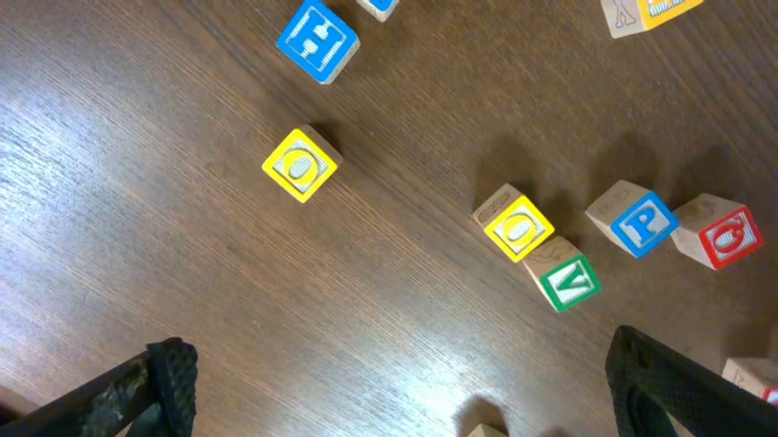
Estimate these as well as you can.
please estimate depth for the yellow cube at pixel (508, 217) About 223 mm
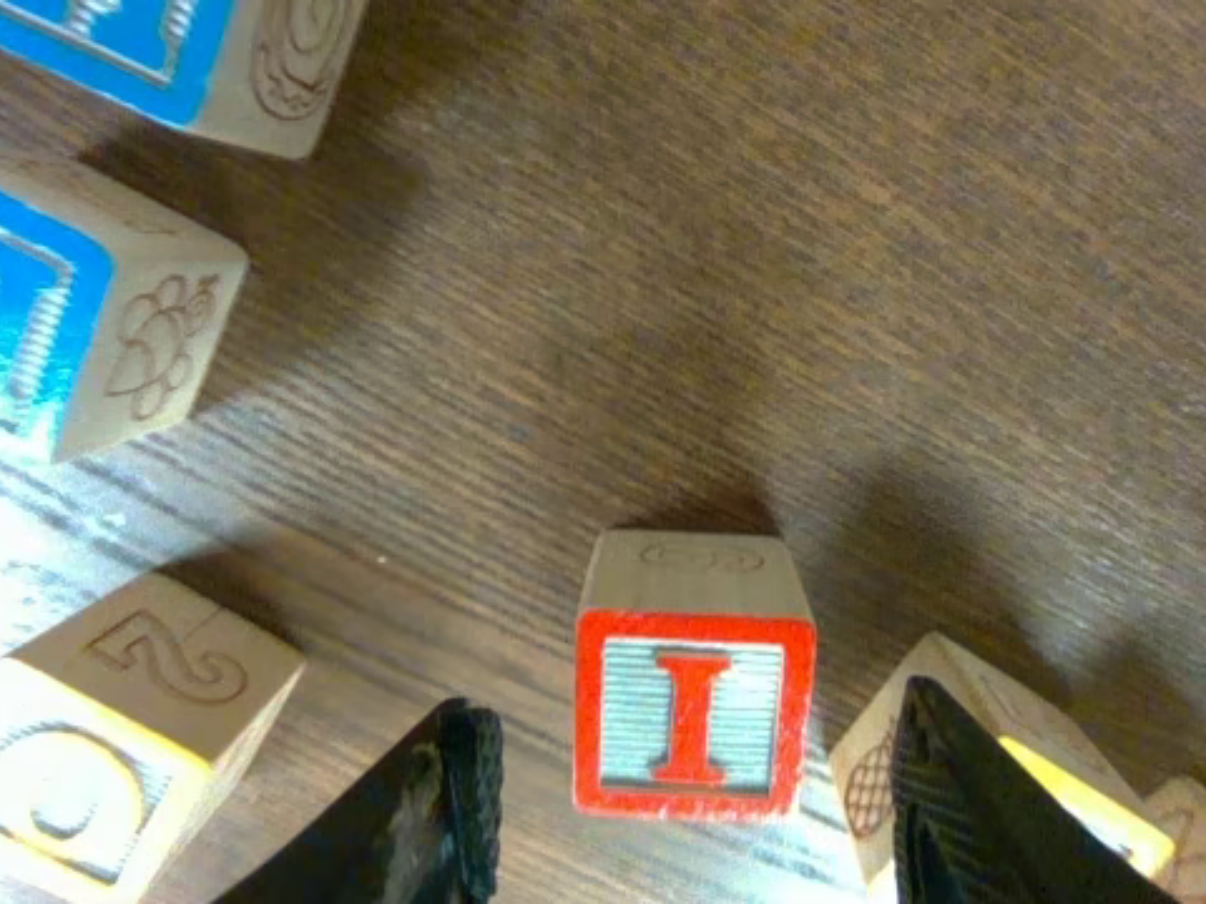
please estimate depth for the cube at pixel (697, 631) About 101 mm
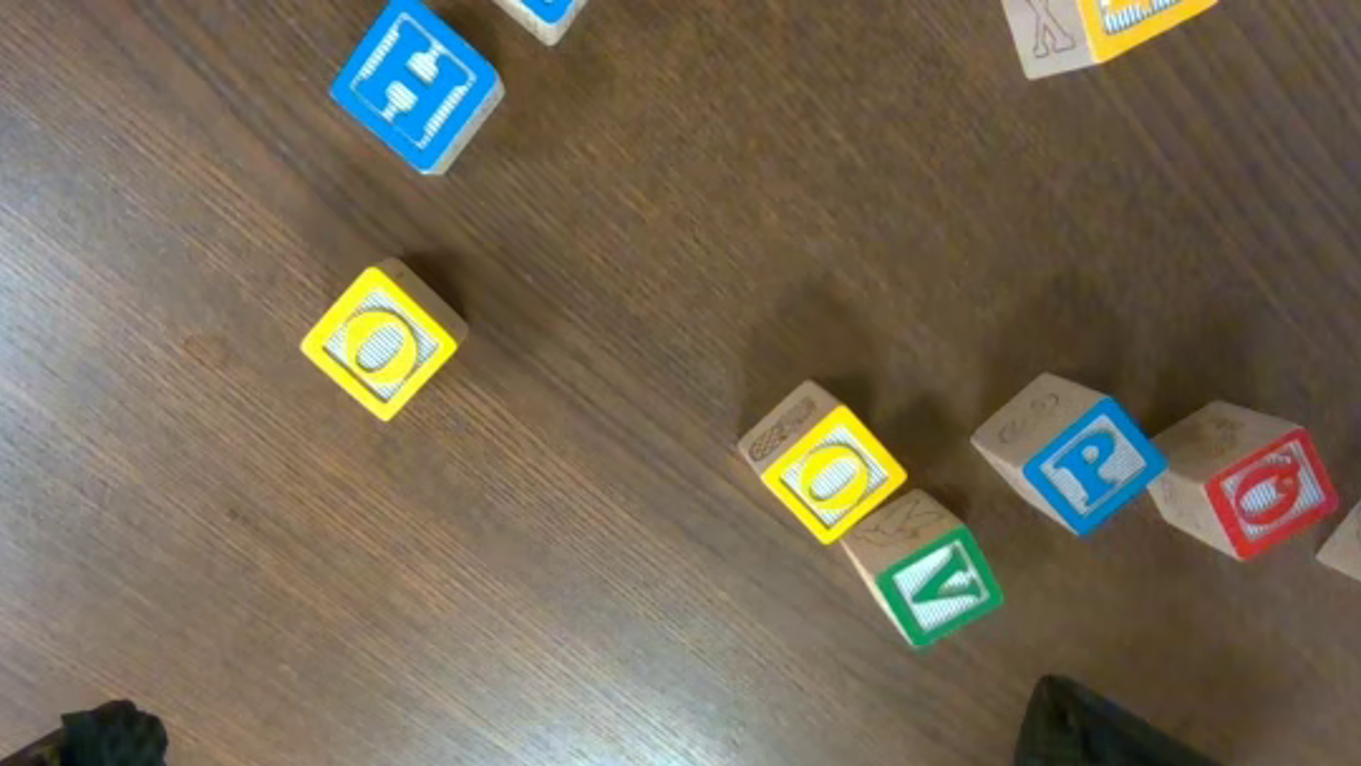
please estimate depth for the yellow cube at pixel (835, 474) About 225 mm
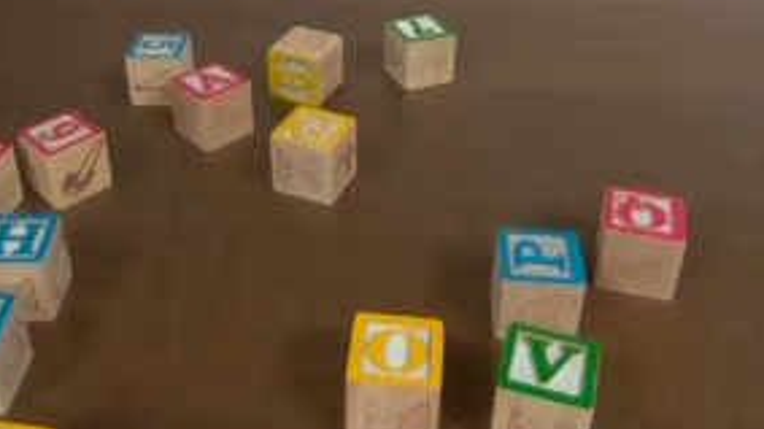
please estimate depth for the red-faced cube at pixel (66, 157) About 396 mm
